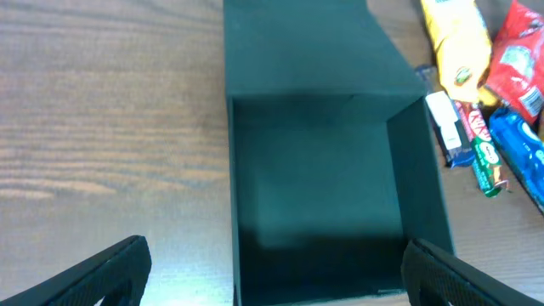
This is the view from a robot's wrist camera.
Measured from the blue cookie packet at column 520, row 145, is the yellow snack packet at column 456, row 25 up or down in the camera frame? -> up
Need to move the gripper toward the yellow snack packet at column 456, row 25 — which way sideways should it go? -> right
Which lateral direction increases the gripper's distance from the blue cookie packet at column 520, row 145? -> left
Will moving the gripper forward by 50 centimetres undershoot the blue cookie packet at column 520, row 145 at the fingertips? -> nope
